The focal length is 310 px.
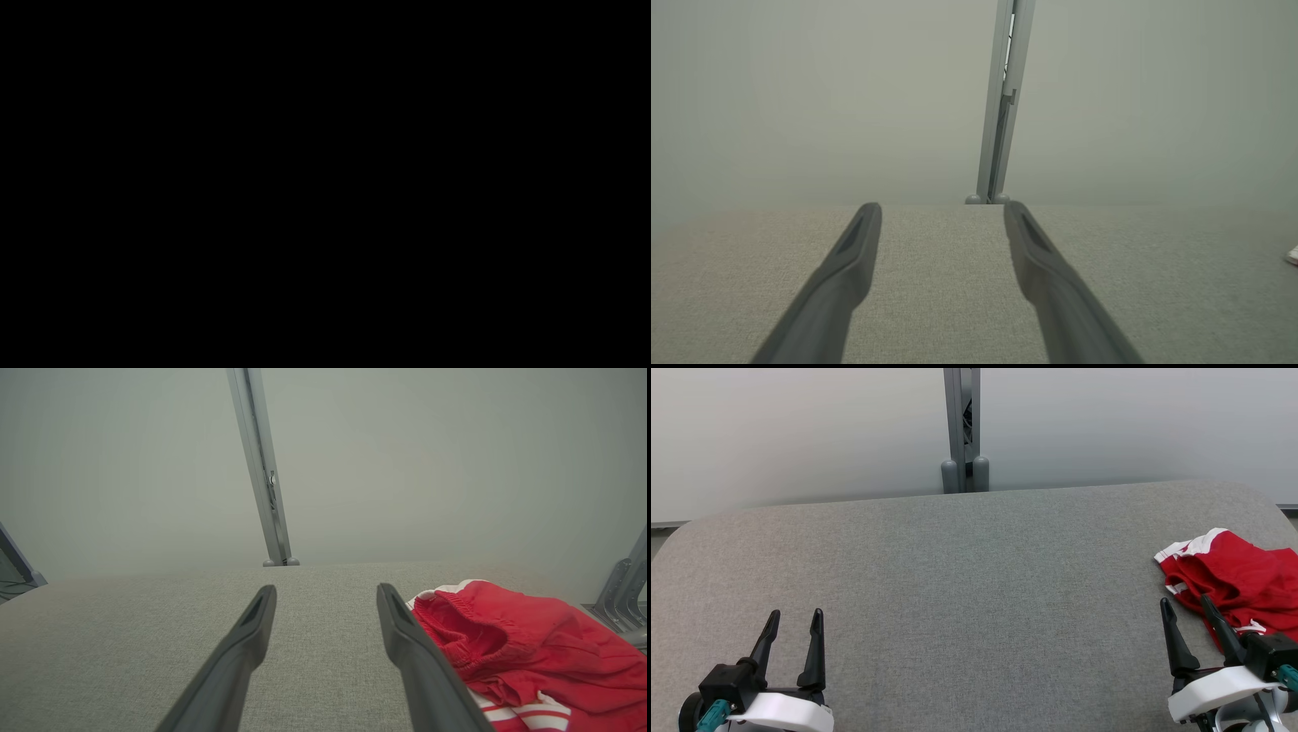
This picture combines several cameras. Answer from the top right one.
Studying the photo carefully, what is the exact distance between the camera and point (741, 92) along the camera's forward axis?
0.617 meters

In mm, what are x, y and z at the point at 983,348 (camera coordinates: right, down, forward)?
(7, 137, 251)

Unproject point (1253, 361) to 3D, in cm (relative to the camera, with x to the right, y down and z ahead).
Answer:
(24.4, 15.8, 27.1)

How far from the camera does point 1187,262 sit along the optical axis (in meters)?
0.394

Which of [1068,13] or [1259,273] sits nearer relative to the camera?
[1259,273]

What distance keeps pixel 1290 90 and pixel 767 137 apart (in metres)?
1.280

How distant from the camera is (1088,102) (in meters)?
0.752

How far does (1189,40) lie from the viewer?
2.345 ft

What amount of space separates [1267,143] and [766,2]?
1.250m

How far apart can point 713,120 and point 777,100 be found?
0.519 ft

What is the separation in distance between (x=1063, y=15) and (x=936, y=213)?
507 millimetres

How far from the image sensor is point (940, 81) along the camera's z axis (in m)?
0.674

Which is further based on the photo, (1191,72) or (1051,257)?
(1191,72)

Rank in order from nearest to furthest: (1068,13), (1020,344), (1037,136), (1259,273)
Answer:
(1020,344) < (1259,273) < (1068,13) < (1037,136)

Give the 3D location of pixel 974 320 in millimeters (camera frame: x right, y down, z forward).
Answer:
(1, 125, 274)

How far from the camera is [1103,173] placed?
84.3cm

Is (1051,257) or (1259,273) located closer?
(1051,257)

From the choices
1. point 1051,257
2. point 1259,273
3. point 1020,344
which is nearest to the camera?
point 1051,257

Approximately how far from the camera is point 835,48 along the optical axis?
2.013ft

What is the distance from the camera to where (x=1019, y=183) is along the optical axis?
2.718 ft

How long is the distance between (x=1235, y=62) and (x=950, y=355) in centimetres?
91.4

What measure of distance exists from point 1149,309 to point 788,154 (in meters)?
0.746

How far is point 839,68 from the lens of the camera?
0.631 m
